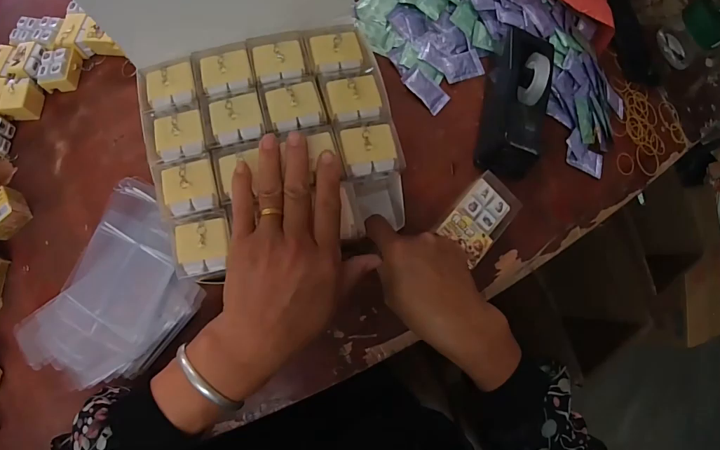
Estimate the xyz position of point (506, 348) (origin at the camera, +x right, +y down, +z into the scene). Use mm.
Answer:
(122, 100, 329)

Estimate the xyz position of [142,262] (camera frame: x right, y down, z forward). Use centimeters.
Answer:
(-20.6, 3.7, 37.2)

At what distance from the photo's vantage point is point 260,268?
0.940ft

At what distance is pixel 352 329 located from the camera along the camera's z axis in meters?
0.412

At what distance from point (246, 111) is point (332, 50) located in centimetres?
9.6

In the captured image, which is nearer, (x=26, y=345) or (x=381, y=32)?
(x=26, y=345)

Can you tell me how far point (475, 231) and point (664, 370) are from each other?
0.948 m

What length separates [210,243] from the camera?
325 mm

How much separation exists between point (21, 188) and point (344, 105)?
38.4 centimetres

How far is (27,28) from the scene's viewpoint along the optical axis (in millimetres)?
370

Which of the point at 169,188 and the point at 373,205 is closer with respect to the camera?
the point at 169,188

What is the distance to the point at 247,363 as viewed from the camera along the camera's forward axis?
0.886 ft

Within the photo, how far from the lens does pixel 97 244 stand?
368 millimetres

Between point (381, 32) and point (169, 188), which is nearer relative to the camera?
point (169, 188)

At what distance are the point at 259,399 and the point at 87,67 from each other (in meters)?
0.425

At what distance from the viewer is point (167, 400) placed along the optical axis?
0.838 feet

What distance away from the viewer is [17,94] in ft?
1.159

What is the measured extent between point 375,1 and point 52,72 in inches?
15.05

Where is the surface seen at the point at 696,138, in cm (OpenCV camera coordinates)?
(52.9, -12.7, 50.5)

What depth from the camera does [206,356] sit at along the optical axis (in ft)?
0.876

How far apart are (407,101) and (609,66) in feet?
1.053
